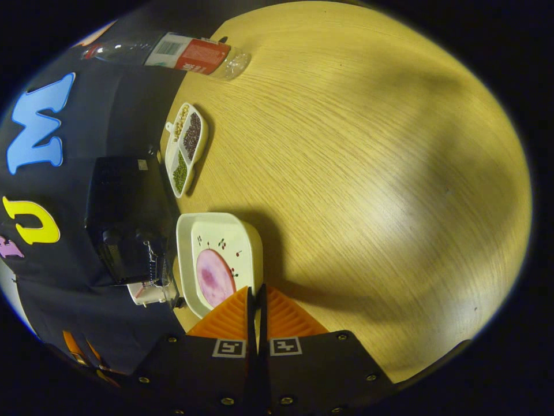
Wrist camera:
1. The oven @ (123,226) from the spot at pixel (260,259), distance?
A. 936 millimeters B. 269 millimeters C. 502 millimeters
B.
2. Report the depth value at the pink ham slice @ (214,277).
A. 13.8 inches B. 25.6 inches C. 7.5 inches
C.
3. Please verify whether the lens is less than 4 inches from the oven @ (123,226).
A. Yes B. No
B.
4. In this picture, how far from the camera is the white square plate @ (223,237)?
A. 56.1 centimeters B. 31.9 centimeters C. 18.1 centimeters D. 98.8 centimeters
C.
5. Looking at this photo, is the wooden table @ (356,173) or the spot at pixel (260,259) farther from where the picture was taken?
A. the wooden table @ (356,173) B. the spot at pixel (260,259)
B.
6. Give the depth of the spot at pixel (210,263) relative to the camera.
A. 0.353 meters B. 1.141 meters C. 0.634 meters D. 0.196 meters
D.
